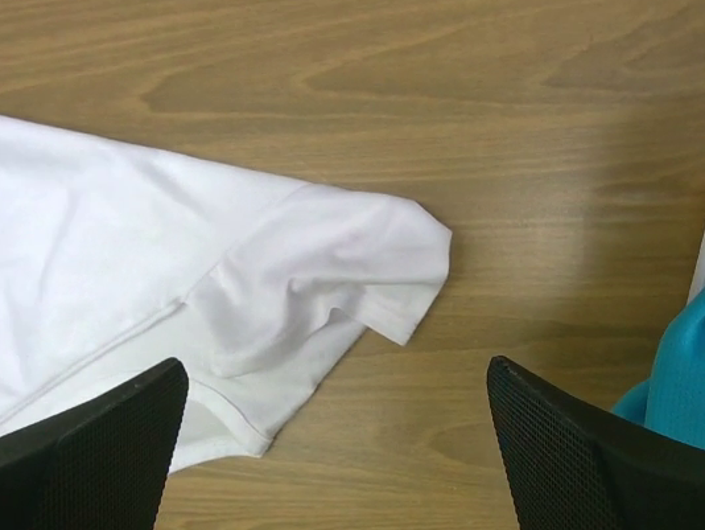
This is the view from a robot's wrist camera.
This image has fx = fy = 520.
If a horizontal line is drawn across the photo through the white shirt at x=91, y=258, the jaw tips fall below it.
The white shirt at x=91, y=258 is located 26.1 cm from the end effector's fingertips.
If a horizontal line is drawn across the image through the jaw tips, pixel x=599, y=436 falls below it.
